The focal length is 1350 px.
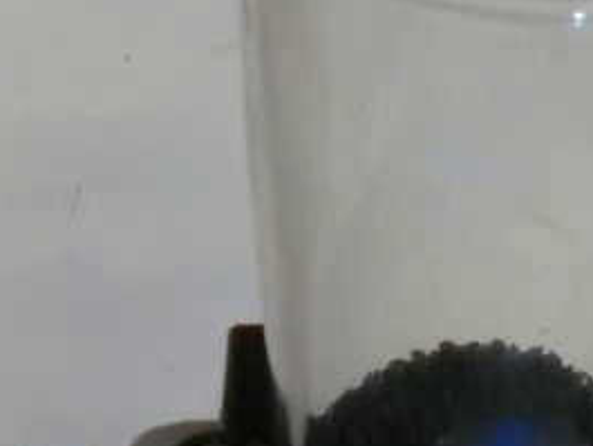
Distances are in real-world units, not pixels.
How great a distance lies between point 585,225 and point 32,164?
240 millimetres

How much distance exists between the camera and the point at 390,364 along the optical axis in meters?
0.14

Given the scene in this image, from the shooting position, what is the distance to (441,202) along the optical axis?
0.13 m

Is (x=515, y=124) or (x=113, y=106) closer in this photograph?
(x=515, y=124)

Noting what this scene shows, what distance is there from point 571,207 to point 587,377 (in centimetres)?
2.2

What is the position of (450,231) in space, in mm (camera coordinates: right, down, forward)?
(15, 1, 131)

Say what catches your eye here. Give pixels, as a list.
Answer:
- clear plastic jar [547, 66]

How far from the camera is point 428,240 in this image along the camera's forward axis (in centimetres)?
13.2

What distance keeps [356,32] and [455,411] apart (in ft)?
0.14

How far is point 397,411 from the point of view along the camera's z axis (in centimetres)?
14.7

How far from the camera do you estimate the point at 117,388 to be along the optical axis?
0.30m

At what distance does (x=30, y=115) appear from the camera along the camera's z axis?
36.1 centimetres

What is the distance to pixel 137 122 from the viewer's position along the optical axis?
359mm

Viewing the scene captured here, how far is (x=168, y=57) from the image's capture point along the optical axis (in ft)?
1.24

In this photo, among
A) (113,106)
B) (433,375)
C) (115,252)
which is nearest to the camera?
(433,375)

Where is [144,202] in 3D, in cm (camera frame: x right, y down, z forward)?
(-3.8, -0.5, 33.8)

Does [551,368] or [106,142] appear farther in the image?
[106,142]
